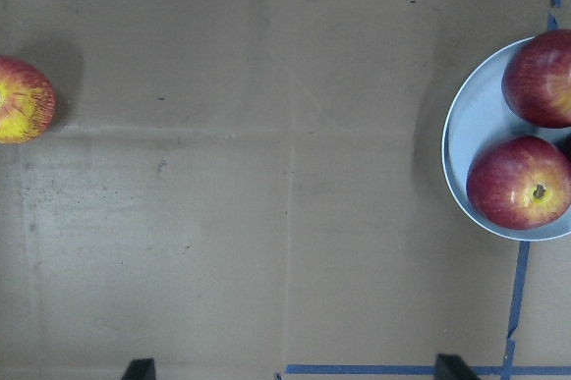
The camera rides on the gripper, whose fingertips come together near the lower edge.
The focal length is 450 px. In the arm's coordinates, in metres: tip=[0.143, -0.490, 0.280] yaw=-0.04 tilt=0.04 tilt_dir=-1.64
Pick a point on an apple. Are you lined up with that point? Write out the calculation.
Apple: at (6, 99)
Where the gripper would land: (272, 225)
Gap right in the image ~ -0.208 m
Gap up in the image ~ 0.115 m
Image right, in the arm's axes = (cos(yaw), sin(yaw)) = (cos(-0.04), sin(-0.04)) = (0.999, -0.040)
Image up, in the arm's axes = (-sin(yaw), cos(yaw)) = (0.040, 0.999)
Move = gap right * image right + gap up * image up = -0.208 * (0.999, -0.040) + 0.115 * (0.040, 0.999) = (-0.203, 0.123) m
Target = tip + move = (0.143, -0.490) + (-0.203, 0.123) = (-0.060, -0.367) m
Length of the move = sqrt((-0.203)**2 + 0.123**2) = 0.237 m
Lined up (within 0.02 m)? 0.237 >= 0.02, so no
